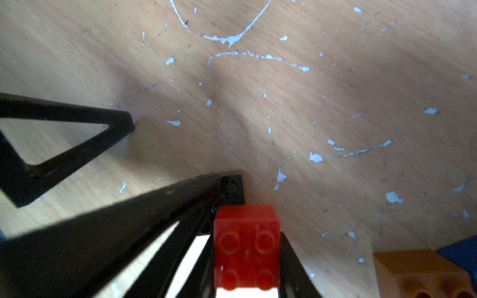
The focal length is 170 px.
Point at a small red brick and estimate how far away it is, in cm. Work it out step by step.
Location: (246, 224)
Edge pixels: (214, 251), (280, 251)
Size in the image = 280 − 214 = 66 px
Physical size ≈ 3.0 cm
Depth = focal length × physical size / size in the image = 170 × 3.0 / 66 = 7.7 cm
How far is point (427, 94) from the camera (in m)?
0.100
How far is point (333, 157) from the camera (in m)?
0.108
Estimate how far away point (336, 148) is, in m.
0.108
